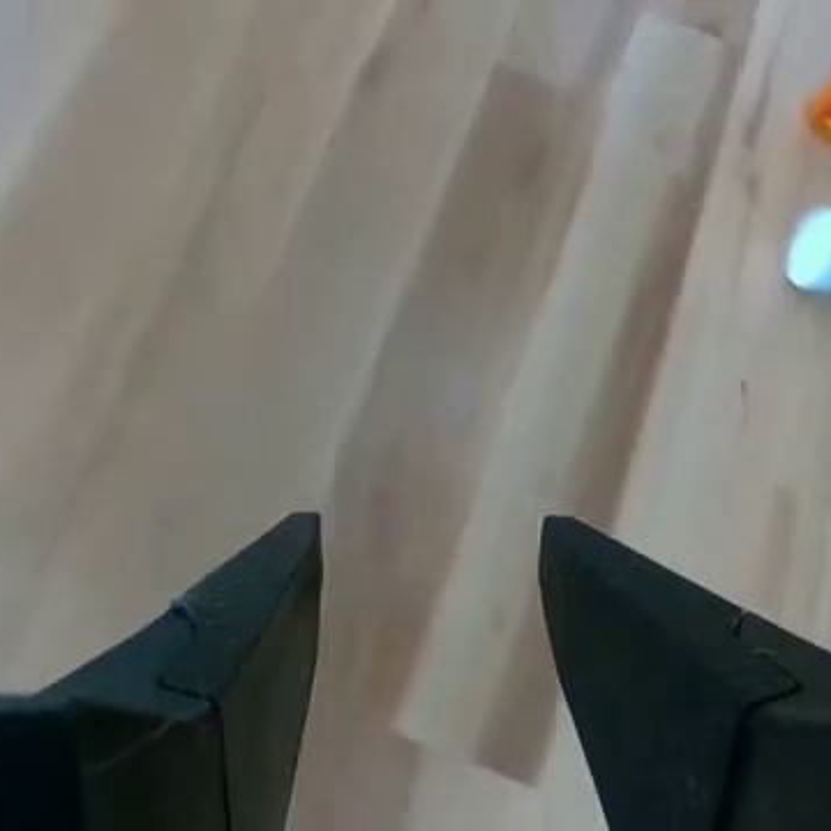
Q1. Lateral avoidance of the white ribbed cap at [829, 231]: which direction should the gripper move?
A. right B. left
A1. B

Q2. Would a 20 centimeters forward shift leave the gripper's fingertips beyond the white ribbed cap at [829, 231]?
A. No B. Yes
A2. B

